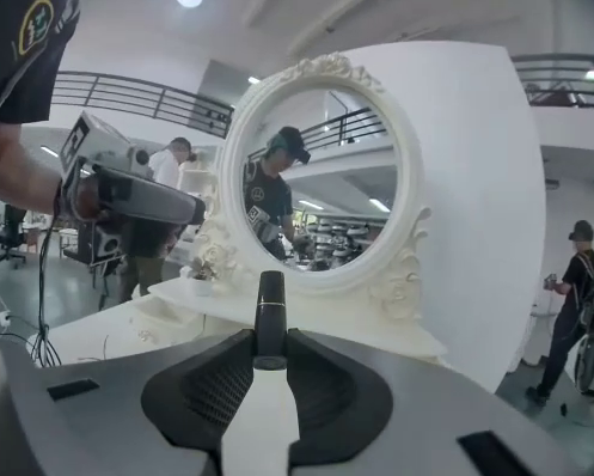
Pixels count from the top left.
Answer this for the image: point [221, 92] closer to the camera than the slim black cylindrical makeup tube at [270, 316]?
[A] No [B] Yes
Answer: A
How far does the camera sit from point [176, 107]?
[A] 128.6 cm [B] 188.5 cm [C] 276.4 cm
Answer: C
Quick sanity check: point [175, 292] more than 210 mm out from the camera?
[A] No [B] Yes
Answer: B
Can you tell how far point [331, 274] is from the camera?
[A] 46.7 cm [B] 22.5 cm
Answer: A
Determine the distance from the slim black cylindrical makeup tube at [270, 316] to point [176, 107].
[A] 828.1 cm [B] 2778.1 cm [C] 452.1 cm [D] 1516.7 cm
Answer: C
